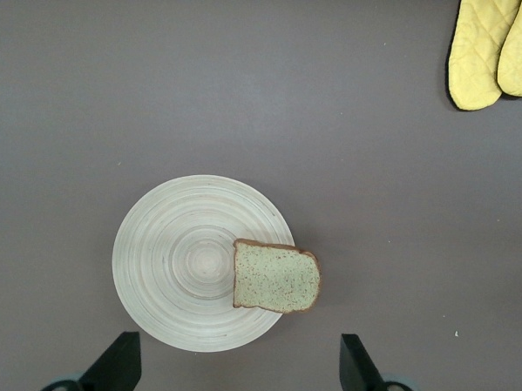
Where should a robot be, right or left of the plate at pixel (172,260), to push it away from the side edge of the picture it's nearest? -> Left
Is the claim 'the plate at pixel (172,260) is not on the right side of the photo' correct? -> Yes
